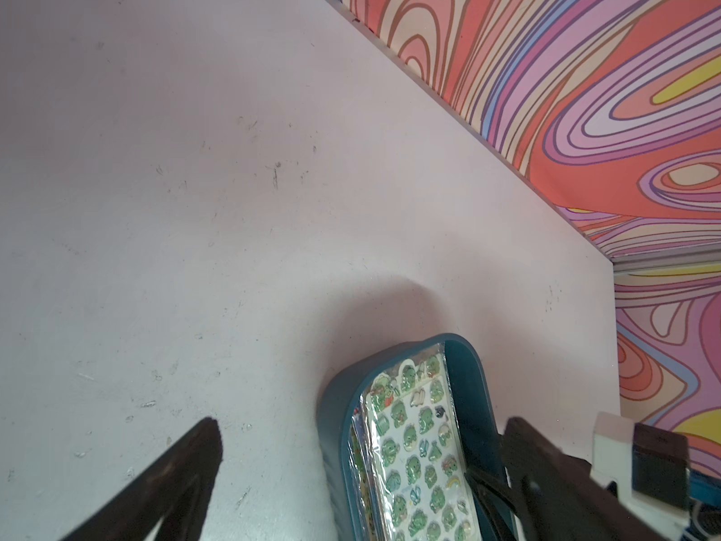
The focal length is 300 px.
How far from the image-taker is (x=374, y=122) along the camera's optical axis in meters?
0.34

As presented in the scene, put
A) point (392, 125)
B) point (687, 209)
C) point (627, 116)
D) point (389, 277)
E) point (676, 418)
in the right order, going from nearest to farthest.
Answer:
point (389, 277) → point (392, 125) → point (627, 116) → point (687, 209) → point (676, 418)

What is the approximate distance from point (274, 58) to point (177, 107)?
0.345 ft

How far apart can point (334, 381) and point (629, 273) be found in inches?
32.93

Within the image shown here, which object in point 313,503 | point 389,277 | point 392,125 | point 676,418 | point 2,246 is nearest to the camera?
point 2,246

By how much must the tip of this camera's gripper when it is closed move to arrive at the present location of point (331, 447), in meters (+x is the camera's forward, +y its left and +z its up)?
(0.137, 0.022, -0.077)

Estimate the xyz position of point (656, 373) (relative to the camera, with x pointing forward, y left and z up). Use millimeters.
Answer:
(654, -634, -207)

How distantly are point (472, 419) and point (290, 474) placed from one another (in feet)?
0.58

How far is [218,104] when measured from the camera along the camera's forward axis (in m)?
0.24

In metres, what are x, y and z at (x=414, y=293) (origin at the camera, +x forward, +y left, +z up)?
(0.341, -0.060, -0.024)

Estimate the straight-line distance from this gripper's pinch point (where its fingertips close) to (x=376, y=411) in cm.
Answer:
16.4

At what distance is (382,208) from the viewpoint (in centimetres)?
33.1

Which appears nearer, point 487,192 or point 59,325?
point 59,325

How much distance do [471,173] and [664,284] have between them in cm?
60.3

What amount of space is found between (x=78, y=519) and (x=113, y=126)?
22.5 cm

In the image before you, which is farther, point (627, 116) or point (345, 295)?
point (627, 116)

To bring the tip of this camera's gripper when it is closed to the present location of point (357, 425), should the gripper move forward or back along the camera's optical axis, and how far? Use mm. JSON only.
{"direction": "forward", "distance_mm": 141}

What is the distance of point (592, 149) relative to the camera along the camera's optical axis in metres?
0.48

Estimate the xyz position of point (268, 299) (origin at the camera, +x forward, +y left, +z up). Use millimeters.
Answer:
(248, 76, -22)

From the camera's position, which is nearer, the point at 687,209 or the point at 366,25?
the point at 366,25

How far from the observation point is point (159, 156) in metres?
0.21

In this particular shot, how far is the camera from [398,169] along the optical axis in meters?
0.35

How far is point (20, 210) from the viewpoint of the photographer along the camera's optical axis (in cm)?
17.3

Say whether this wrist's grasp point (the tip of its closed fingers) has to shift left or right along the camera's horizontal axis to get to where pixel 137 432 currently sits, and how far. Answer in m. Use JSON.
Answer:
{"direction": "left", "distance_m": 0.141}

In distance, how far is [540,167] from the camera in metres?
0.54

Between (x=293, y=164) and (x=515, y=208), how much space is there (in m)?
0.38

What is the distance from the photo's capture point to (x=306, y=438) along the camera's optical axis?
25.2cm
